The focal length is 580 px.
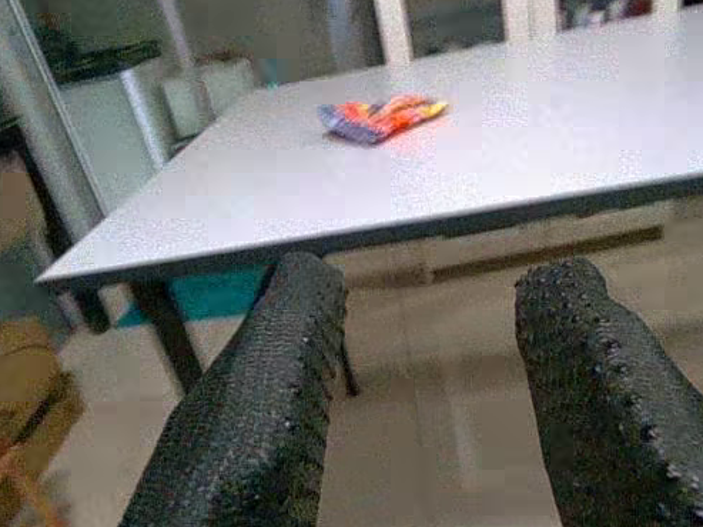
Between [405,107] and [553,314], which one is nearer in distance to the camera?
[553,314]

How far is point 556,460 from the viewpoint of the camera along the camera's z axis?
8.6cm

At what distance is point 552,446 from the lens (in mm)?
89

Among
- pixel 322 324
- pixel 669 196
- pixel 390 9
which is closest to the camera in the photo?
pixel 322 324

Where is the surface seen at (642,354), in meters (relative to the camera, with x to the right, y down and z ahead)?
(0.036, 0.011, 0.069)

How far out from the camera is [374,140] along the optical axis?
2.019 ft

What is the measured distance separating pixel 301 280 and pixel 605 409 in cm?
4.8

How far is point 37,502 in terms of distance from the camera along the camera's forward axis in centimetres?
98.4

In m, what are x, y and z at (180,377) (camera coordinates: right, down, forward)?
(-0.169, 0.112, 0.585)

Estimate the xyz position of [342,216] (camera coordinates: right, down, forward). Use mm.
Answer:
(-7, -38, 465)

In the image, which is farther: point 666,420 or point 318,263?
point 318,263

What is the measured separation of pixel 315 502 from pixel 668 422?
46 millimetres

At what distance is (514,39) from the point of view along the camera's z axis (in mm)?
1301

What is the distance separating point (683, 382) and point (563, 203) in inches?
14.73

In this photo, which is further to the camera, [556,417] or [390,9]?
[390,9]

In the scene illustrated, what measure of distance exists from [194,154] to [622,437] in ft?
2.389

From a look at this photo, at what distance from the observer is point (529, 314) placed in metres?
0.098

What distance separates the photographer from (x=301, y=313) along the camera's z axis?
0.082 metres

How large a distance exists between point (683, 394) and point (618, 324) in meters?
0.013

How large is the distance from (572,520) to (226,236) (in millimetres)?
431

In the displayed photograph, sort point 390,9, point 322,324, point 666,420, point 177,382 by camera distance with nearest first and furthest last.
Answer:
point 666,420
point 322,324
point 177,382
point 390,9

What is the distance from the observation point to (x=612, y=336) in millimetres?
73

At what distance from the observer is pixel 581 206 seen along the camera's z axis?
0.418m
